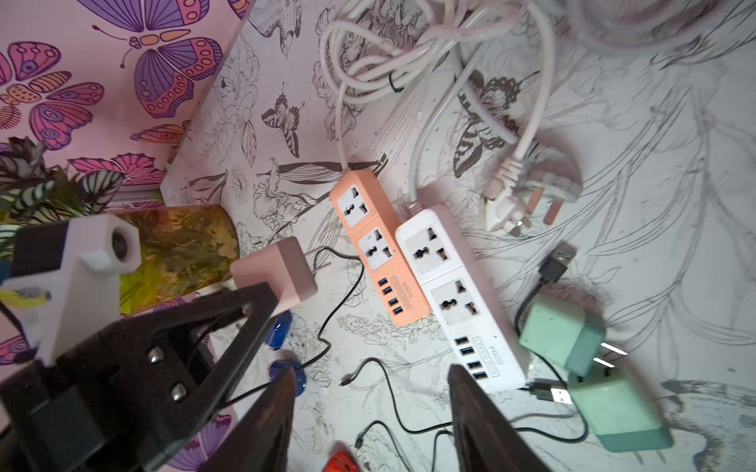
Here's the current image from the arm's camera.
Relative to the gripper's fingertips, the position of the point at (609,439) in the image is lower.
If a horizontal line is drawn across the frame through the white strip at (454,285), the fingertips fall below it.
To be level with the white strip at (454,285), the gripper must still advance 128 mm.
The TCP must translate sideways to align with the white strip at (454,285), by 72 mm right.
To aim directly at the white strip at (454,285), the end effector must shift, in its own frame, down.
